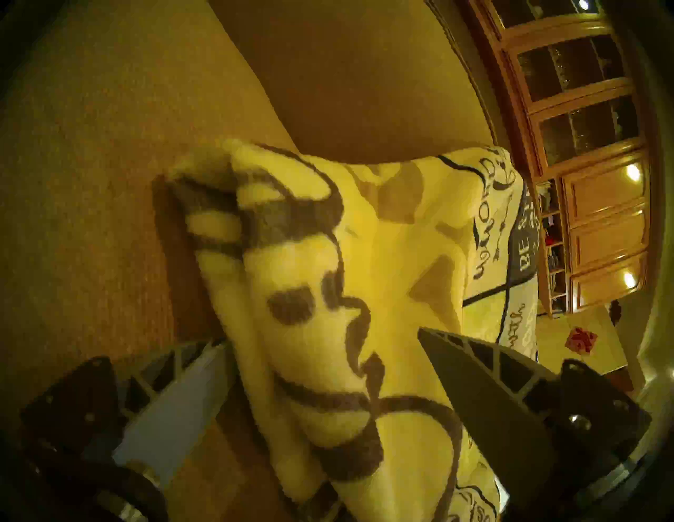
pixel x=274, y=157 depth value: 3.7 in
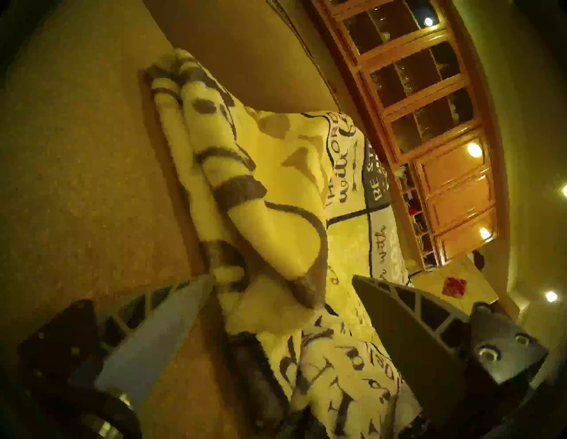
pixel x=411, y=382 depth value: 2.5 in
